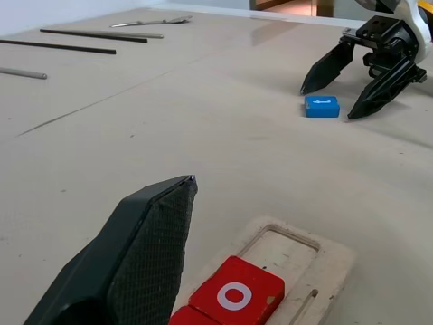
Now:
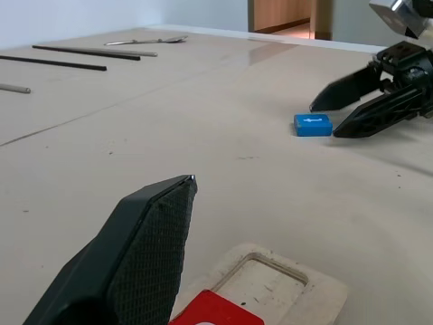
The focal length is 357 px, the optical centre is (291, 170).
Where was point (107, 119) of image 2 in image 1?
[123, 104]
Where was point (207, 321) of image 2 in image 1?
[236, 281]
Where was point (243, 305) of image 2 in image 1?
[265, 268]
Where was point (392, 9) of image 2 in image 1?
moved
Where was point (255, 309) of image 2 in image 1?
[275, 271]
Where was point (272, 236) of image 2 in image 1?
[286, 210]
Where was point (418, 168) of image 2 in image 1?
[418, 145]
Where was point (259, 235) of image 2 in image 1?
[274, 209]
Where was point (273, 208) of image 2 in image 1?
[285, 185]
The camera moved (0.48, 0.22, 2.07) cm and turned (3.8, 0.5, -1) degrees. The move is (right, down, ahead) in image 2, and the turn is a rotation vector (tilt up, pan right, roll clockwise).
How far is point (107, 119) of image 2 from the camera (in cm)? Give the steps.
In image 1: (123, 104)
Lens distortion: small
With the camera's turn undone = (123, 104) rotated by (-3.8, -0.5, 1) degrees = (122, 125)
Disparity in x = 122 - 107 = 15 px
Pixels from centre = 122 - 291 = -169 px
Depth = (focal length * move right - pixels from centre * move ahead) / disparity = (357 * 0.48 - (-169) * 2.07) / 15 = (171.36 - (-349.83)) / 15 = 521.19 / 15 = 34.7 cm
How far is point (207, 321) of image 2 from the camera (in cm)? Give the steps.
In image 1: (236, 281)
Lens distortion: small
With the camera's turn undone = (236, 281) rotated by (-3.8, -0.5, 1) degrees = (229, 307)
Disparity in x = 229 - 207 = 22 px
Pixels from centre = 229 - 291 = -62 px
Depth = (focal length * move right - pixels from centre * move ahead) / disparity = (357 * 0.48 - (-62) * 2.07) / 22 = (171.36 - (-128.34)) / 22 = 299.7 / 22 = 13.6 cm
